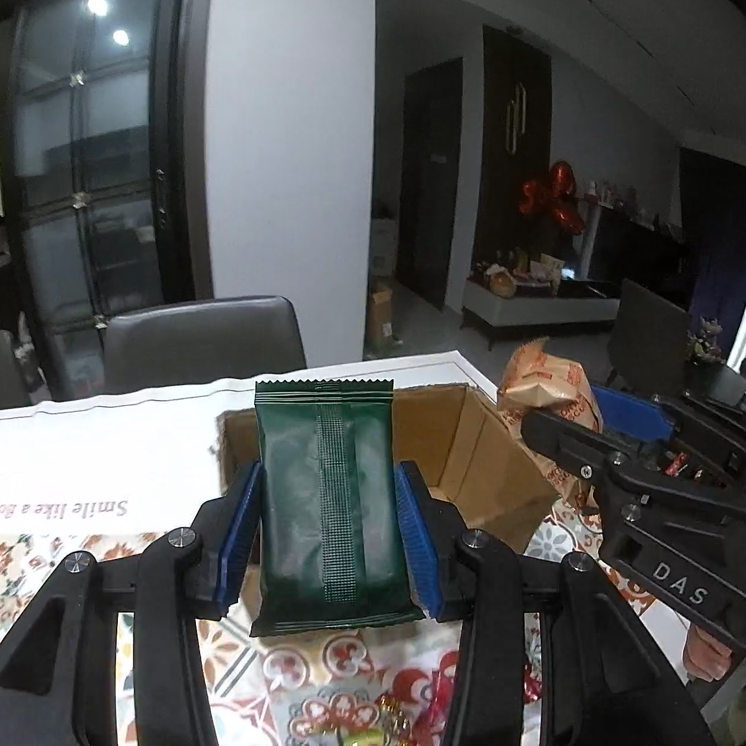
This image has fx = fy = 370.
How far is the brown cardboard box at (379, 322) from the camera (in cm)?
160.1
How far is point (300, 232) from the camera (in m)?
1.231
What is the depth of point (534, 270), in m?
2.272
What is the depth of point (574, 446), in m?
0.110
